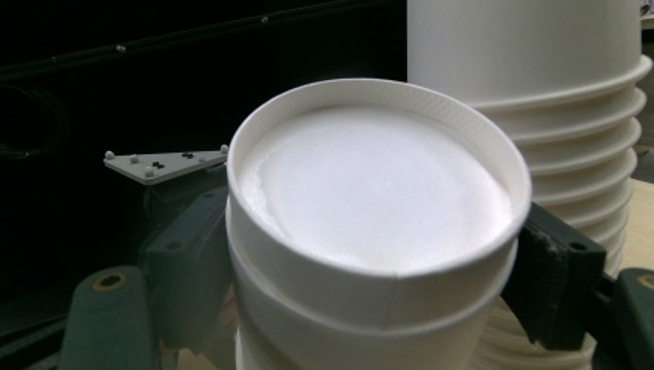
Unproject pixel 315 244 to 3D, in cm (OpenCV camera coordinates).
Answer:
(-0.2, 1.2, 7.1)

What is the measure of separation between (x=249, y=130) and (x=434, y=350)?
0.209 feet

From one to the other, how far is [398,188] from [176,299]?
0.181ft

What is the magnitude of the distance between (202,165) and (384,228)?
0.184 metres

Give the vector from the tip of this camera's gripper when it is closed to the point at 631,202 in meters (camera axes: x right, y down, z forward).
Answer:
(0.356, 0.012, 0.284)

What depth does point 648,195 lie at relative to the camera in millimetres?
404

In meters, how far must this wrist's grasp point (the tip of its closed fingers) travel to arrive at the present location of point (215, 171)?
0.152

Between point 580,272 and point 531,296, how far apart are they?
13mm

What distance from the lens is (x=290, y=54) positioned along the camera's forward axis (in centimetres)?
119.8

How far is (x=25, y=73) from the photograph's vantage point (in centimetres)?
101.0

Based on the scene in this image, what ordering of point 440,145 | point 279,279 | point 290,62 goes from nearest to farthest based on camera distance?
point 279,279 → point 440,145 → point 290,62

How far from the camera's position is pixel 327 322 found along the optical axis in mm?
60

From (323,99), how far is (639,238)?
41.0cm

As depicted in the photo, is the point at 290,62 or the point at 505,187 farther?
the point at 290,62

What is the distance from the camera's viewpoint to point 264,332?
70 mm

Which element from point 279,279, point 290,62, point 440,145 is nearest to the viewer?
point 279,279

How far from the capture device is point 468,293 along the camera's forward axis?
0.062m

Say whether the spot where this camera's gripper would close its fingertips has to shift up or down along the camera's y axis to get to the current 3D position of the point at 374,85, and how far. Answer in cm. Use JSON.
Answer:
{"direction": "up", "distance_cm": 3.9}

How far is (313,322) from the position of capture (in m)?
0.061

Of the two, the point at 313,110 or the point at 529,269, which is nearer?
the point at 529,269

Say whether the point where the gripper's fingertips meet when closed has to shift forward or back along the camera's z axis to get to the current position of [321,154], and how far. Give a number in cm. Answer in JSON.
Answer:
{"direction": "back", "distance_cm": 2.5}

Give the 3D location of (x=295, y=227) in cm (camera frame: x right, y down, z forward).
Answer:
(-0.7, 0.9, 7.2)

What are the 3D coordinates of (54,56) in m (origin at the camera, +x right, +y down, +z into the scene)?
(-0.828, -0.396, 1.015)

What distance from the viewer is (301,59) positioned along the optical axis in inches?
47.73

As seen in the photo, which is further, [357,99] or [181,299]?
[357,99]

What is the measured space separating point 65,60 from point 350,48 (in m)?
0.933

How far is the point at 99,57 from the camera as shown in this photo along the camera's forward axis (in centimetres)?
104.8
